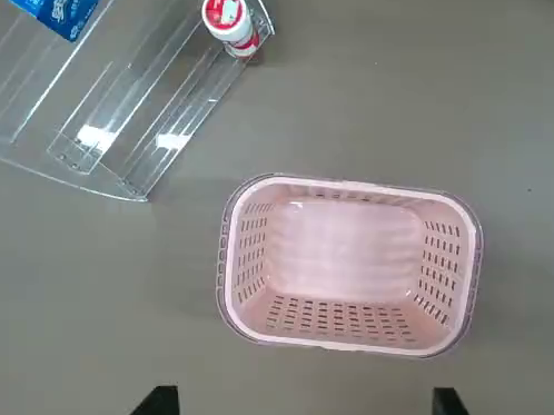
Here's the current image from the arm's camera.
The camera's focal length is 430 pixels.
| lateral correction for the blue packet at column 60, row 3 | left |
| the blue packet at column 60, row 3 above/below tool axis (wrist cam) (millimeters; positive means up) | 247 |
| gripper advance to level with the blue packet at column 60, row 3 (millimeters) | 263 |
